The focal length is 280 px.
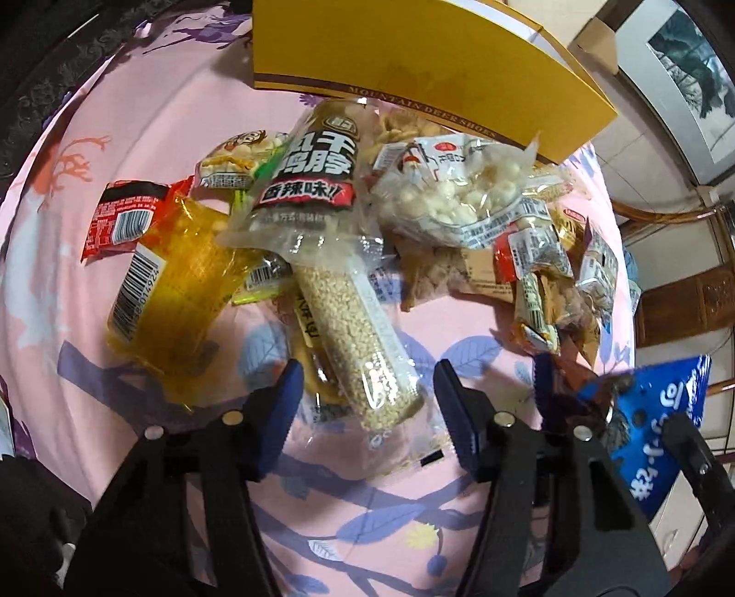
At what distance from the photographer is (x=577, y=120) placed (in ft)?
0.555

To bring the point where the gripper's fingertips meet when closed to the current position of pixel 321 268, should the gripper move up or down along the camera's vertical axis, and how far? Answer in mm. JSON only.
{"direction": "up", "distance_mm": 44}

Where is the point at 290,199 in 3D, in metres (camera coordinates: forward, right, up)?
(0.108, -0.031, 0.038)

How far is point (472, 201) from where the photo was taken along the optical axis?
129mm

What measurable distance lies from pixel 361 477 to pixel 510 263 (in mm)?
157

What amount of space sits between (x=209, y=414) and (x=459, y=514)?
0.571 ft

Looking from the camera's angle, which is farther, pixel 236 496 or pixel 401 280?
pixel 401 280

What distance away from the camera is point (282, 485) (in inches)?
5.02

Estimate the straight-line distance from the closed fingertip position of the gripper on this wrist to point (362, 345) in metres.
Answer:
0.023

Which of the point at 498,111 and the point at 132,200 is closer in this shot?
the point at 132,200

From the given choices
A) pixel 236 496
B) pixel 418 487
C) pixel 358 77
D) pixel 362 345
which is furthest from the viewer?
pixel 358 77

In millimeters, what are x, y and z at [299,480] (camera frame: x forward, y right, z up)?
(131, -38, -106)

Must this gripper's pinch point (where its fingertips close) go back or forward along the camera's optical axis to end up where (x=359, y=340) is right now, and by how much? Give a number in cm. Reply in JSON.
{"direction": "back", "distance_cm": 1.8}

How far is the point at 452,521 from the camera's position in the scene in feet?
0.459

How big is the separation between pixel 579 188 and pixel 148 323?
0.324 m

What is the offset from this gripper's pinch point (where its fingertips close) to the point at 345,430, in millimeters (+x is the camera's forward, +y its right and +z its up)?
(14, -12, -43)

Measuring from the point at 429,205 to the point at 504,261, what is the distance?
7.1 cm

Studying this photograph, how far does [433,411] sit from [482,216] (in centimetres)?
11.6

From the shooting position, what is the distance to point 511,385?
173mm

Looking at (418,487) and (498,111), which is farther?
(498,111)

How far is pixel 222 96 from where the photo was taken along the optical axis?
0.185 m

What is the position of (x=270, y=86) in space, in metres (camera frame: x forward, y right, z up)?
(0.194, -0.087, 0.186)

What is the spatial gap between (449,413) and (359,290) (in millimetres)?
61

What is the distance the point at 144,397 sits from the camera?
0.396 ft

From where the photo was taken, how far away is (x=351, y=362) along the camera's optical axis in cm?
11.1

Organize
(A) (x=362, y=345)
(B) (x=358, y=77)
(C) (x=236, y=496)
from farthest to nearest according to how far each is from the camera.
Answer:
(B) (x=358, y=77)
(A) (x=362, y=345)
(C) (x=236, y=496)

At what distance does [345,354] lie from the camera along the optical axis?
0.112 m
